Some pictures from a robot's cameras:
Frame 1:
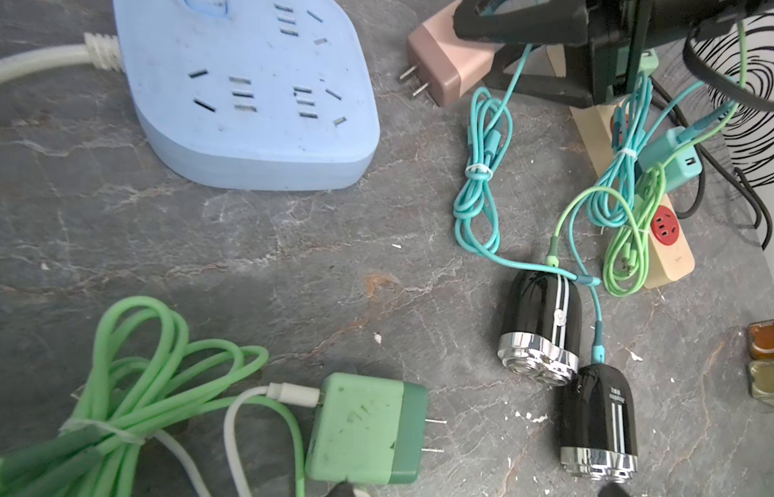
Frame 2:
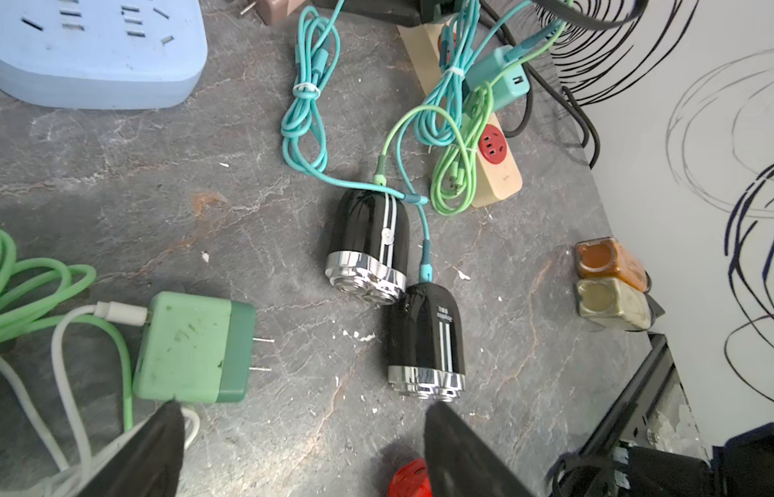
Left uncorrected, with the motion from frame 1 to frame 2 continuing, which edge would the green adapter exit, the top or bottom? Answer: top
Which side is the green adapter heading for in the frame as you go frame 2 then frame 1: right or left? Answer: right
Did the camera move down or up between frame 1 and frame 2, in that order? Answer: down
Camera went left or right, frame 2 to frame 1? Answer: left
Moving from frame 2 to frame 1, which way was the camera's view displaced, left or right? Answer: left
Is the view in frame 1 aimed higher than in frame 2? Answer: yes
